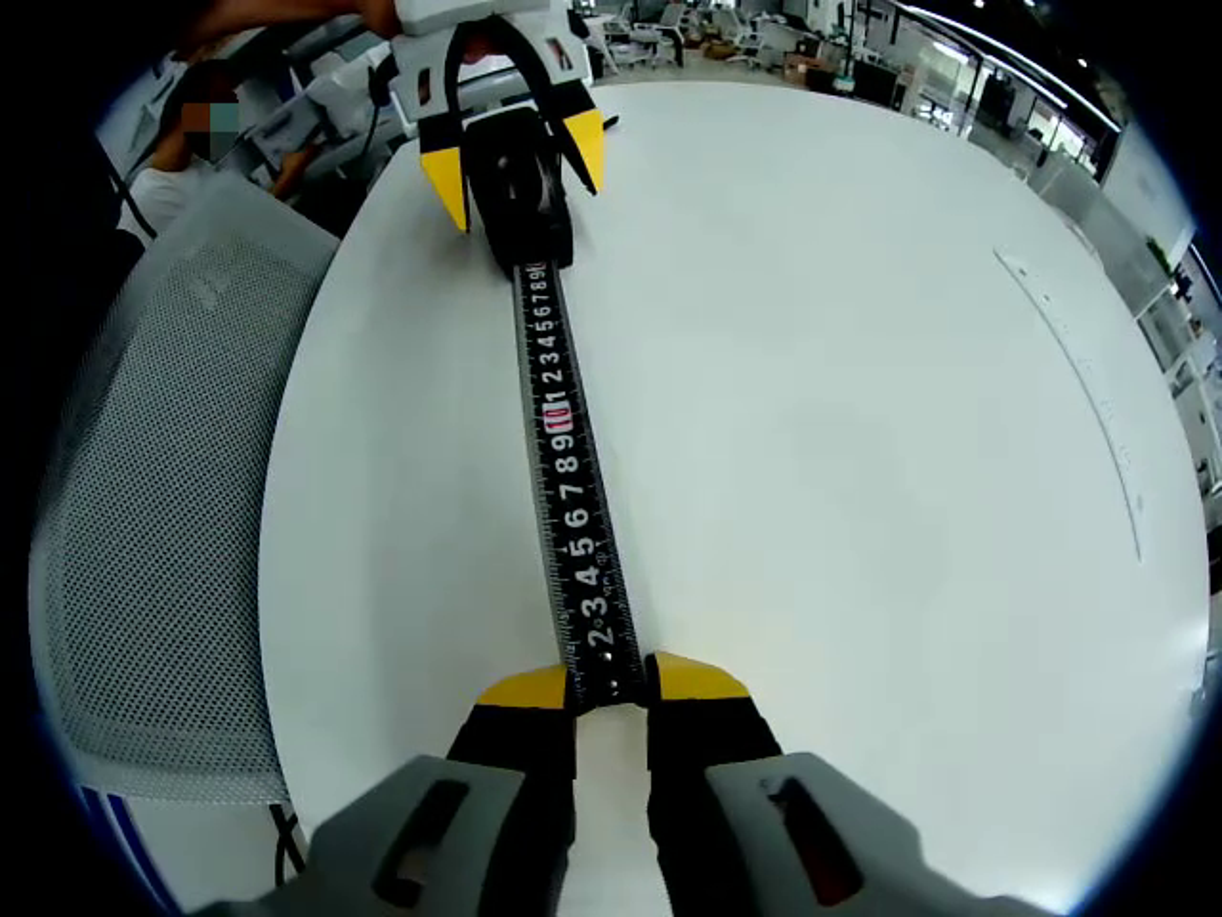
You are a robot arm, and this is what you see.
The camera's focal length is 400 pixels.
1. How wide should I open the fingers to get around the black tape measure at (587, 593)?
About 2.3 cm
2. Estimate the distance from the camera to the black tape measure at (587, 593).
About 12.2 cm
